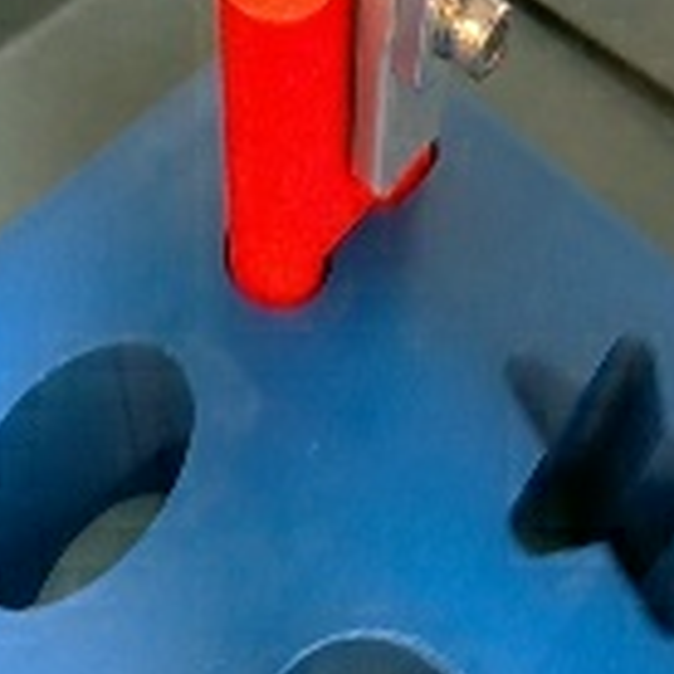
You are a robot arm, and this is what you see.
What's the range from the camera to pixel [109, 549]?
Looks like 173 millimetres.
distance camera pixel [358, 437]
About 143 millimetres from the camera.
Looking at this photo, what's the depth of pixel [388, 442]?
Around 143 millimetres.
